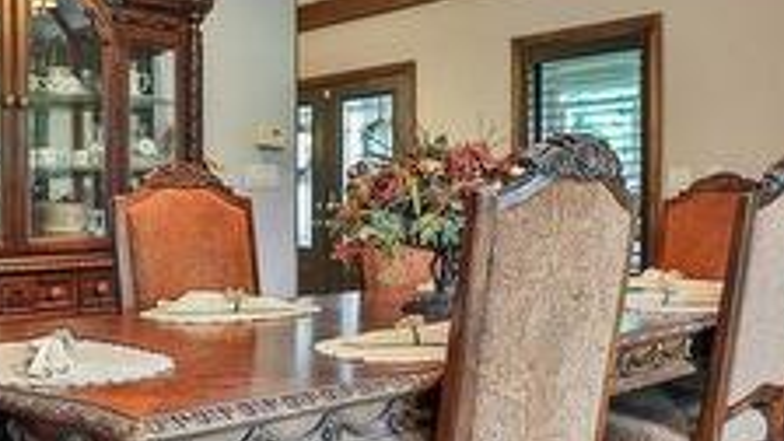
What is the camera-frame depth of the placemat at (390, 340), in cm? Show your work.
Edges: (314, 350), (448, 341)
Real size parallel to the image plane ≈ 25.6 cm
Size in the image = √((448 - 314)² + (350 - 341)²) = 134 px
Focal length ≈ 900 px
Depth = focal length · real size / size in the image = 900 · 25.6 / 134 = 171.9 cm
